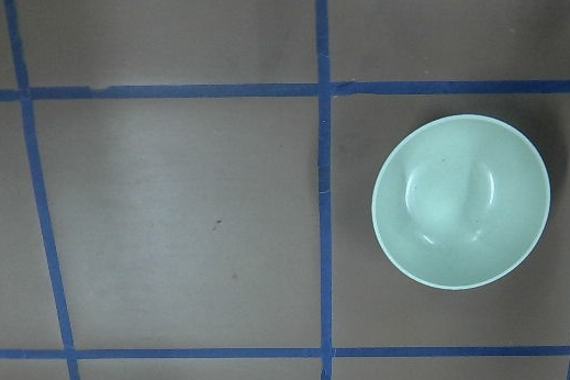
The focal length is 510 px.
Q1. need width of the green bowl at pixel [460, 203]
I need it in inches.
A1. Best guess: 5.2 in.

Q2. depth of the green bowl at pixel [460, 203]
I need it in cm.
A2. The depth is 43.7 cm.

